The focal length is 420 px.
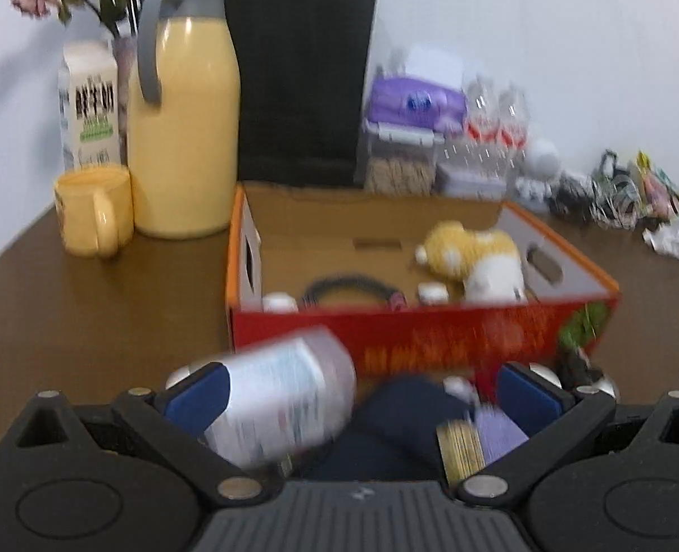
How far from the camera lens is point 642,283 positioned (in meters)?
0.504

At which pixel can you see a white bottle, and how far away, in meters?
(283,401), 0.208 meters

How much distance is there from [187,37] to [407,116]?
1.032ft

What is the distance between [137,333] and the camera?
1.052 feet

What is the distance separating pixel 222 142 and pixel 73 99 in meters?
0.226

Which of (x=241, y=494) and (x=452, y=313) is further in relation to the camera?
(x=452, y=313)

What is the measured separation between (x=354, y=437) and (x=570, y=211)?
2.345ft

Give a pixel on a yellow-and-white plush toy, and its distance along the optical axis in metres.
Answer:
(471, 255), 0.411 metres

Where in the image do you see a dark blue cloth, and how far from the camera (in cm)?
(395, 426), 21.8 cm

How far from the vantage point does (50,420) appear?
3.00 inches

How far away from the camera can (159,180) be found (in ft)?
1.437

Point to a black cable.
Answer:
(347, 280)

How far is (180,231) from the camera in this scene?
18.48 inches

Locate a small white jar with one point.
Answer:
[433,293]

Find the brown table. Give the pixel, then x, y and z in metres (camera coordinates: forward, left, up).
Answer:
(86,292), at (0.359, 0.248, -0.017)

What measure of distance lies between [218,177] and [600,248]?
23.51 inches

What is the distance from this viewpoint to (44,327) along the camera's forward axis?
305 millimetres

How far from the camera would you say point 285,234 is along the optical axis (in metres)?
0.474

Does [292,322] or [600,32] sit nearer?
[292,322]

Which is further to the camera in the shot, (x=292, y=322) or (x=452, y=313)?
(x=452, y=313)

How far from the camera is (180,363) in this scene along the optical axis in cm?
29.9

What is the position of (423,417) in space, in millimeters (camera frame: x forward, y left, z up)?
(228, -47, -81)

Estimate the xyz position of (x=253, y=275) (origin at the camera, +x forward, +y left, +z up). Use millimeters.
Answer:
(365, 76, 1)
